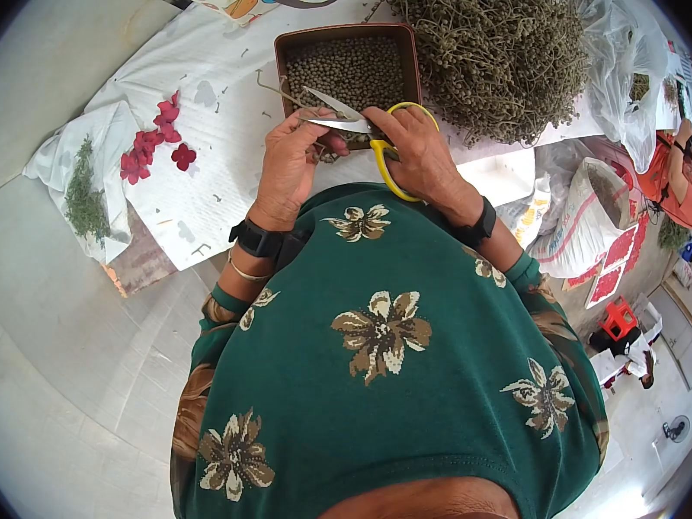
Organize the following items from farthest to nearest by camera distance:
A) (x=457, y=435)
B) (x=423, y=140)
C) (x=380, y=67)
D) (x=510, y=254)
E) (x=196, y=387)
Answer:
(x=380, y=67) > (x=510, y=254) > (x=423, y=140) > (x=196, y=387) > (x=457, y=435)

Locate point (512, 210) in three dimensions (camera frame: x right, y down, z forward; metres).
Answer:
(0.783, -0.231, 1.054)

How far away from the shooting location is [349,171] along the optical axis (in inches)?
18.71

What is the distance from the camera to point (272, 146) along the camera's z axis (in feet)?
0.836

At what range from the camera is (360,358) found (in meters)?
0.165

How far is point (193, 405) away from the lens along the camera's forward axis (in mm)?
168

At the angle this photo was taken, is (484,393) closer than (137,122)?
Yes

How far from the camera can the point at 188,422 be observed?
154 millimetres

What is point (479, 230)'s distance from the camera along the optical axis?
282 millimetres

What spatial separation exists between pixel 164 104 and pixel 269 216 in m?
0.359

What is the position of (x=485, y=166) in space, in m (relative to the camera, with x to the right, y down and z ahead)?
(0.758, -0.505, 1.236)

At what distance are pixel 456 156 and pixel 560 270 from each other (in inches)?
52.32

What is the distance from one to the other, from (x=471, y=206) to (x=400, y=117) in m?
0.128

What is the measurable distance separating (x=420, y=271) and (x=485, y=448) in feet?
0.475

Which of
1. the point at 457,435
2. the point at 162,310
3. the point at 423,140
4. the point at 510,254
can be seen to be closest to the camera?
the point at 457,435

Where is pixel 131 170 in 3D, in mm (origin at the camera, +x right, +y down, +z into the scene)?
(-450, -190, 399)

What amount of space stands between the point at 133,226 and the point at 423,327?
0.663 metres

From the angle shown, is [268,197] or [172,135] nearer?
[268,197]

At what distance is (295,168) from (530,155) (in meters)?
1.130

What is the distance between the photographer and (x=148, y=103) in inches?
13.81

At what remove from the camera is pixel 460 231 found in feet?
0.967

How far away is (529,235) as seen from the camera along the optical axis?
1085 mm

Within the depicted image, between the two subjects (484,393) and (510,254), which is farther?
(510,254)
